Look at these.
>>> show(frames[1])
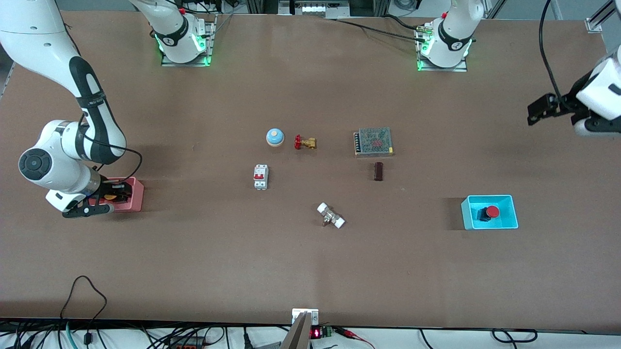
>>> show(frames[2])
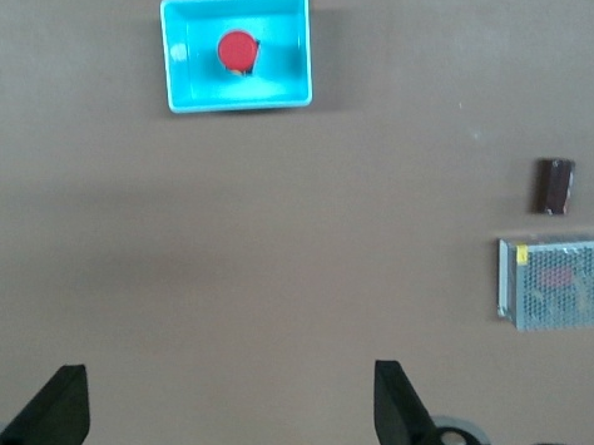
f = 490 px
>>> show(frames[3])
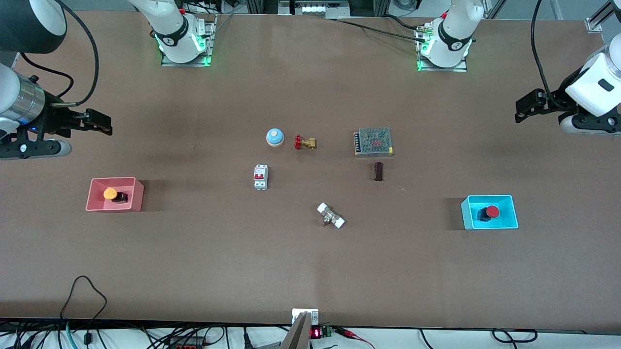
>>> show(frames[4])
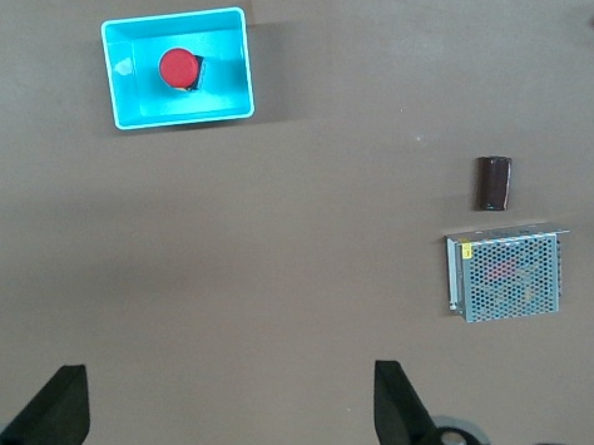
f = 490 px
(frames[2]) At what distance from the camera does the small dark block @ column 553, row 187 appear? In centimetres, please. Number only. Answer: 53.6
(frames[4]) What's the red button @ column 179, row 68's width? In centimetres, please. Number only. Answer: 4.1
